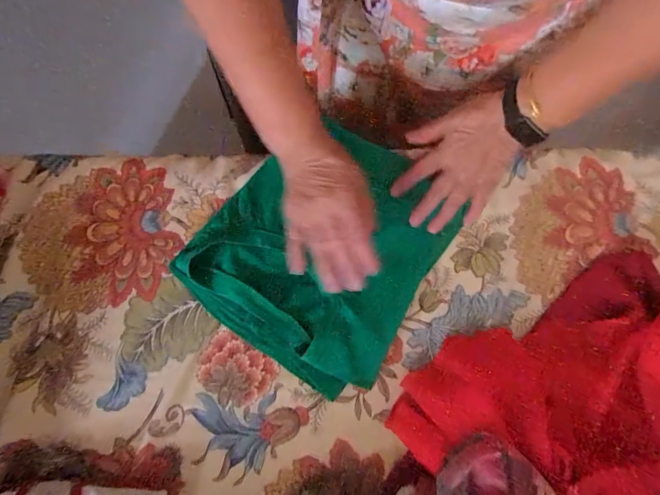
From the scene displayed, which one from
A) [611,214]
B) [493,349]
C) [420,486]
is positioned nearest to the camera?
[420,486]

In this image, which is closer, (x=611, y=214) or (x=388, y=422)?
(x=388, y=422)

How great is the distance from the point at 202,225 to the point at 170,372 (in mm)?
176

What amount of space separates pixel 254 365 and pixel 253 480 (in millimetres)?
119

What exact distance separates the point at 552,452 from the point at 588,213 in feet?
0.93

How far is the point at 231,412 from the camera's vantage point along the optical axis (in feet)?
1.35

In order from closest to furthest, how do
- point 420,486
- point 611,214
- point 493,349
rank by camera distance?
point 420,486, point 493,349, point 611,214

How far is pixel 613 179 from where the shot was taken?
1.518 ft

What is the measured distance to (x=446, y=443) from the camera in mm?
380

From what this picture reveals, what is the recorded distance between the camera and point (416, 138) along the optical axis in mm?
452

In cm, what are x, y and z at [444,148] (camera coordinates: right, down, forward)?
(13.5, -11.7, 43.3)

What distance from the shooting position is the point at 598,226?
0.45m

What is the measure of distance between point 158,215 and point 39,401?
0.24m

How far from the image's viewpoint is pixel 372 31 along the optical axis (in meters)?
0.47

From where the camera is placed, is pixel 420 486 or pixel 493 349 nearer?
pixel 420 486

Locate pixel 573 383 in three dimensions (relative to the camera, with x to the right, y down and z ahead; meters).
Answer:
(0.266, 0.149, 0.399)

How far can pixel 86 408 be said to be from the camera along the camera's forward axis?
0.41m

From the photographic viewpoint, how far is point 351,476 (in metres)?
0.39

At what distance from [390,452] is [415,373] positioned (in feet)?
0.28

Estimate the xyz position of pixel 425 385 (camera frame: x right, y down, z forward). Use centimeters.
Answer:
(10.6, 15.5, 40.9)

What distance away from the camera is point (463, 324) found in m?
0.43

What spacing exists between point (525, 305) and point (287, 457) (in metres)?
0.32

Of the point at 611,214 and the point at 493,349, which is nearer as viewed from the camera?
the point at 493,349
